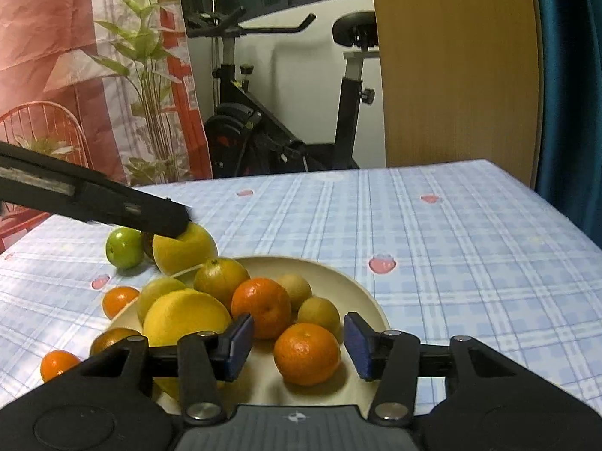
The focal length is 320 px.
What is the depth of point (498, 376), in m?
0.065
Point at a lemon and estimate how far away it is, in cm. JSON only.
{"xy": [195, 246], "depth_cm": 25.1}
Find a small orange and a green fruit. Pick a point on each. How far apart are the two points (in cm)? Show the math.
Small orange: pixel (307, 357), depth ~ 15.1 cm
Green fruit: pixel (124, 242), depth ~ 29.2 cm
Offset across the image ~ 18.6 cm
Depth offset = 29.2 - 15.1 = 14.1 cm
Distance = sqrt(offset across the image**2 + depth offset**2) = sqrt(18.6**2 + 14.1**2) = 23.3 cm
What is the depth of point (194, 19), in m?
1.022
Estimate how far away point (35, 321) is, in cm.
24.0
